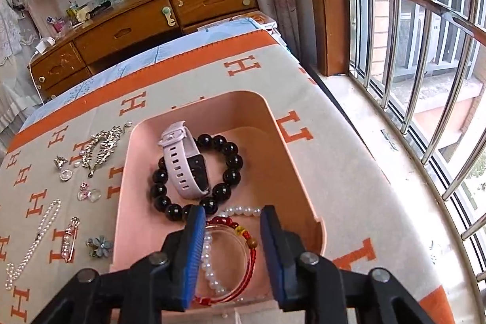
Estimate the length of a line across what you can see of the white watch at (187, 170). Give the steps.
Physical span ~ 6.2 cm
Edge pixels: (170, 126), (199, 199)
Span in the image = sqrt((199 - 170)**2 + (199 - 126)**2) = 79 px
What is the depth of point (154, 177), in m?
0.22
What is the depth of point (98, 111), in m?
0.37
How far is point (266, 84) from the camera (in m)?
0.29
